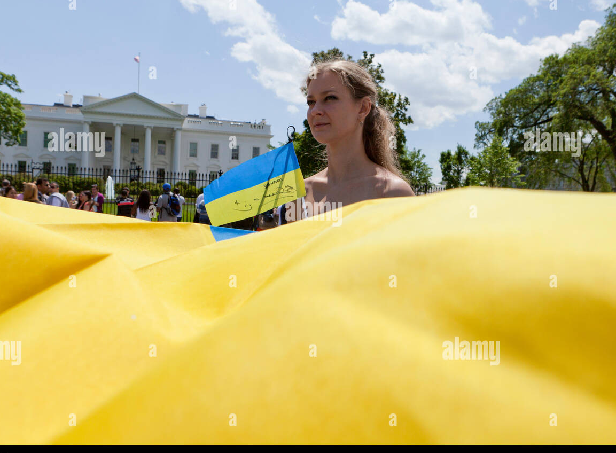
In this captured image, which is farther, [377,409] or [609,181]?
[609,181]

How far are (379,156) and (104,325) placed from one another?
1905mm

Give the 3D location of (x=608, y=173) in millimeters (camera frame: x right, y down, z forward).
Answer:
(24038, -4210, 39077)

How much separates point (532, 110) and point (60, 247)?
35115 mm

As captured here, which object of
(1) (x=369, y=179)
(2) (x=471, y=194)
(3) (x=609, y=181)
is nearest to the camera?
(2) (x=471, y=194)

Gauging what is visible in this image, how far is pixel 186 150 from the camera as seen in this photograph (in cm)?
6939

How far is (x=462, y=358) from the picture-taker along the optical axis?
0.64 meters

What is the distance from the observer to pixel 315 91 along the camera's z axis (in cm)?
234

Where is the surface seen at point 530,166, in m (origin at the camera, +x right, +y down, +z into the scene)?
(15.24, -4.07, 33.46)

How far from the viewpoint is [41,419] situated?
0.68m

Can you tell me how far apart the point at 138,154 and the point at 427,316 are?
7082 centimetres

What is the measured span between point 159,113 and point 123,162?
26.8 feet

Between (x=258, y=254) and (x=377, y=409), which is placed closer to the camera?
(x=377, y=409)

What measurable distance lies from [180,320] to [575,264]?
0.62m

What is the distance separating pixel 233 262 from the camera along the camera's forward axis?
1032 millimetres

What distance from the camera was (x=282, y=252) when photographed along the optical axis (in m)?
0.97

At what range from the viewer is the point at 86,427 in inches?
26.0

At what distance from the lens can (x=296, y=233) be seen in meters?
1.05

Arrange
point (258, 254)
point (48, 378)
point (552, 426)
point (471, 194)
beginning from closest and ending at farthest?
point (552, 426) < point (48, 378) < point (471, 194) < point (258, 254)

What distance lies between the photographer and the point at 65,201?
1039 centimetres

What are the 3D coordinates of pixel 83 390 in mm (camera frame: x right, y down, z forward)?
(-322, 235, 703)

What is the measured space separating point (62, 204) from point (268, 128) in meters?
63.9
